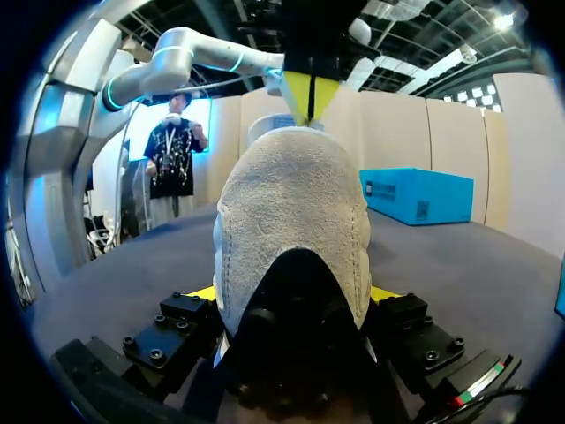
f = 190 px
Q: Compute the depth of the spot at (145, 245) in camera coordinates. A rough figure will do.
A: 264 mm.
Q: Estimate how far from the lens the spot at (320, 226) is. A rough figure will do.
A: 80 mm.
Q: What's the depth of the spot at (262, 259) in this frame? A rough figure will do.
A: 75 mm.
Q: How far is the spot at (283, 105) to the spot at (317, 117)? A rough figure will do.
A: 1789 mm.
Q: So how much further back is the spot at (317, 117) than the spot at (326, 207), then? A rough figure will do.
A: 33 mm.
